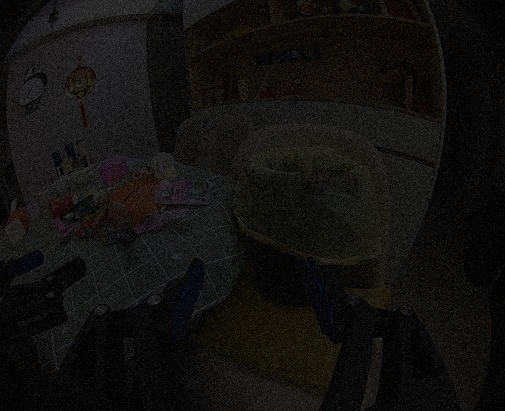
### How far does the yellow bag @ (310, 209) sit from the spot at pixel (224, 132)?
Roughly 90.4cm.

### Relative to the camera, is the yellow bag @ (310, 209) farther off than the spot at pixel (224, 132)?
No.

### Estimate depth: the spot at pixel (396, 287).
Roughly 91.1cm.

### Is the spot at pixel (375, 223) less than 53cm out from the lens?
Yes.

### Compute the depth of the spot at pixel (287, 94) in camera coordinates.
Roughly 111.8cm.

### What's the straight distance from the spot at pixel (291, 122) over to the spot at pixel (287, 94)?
Roughly 37.2cm.

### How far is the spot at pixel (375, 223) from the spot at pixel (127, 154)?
Roughly 233.0cm.

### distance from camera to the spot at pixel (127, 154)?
Roughly 181.0cm.

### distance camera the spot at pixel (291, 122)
Roughly 93.1cm.

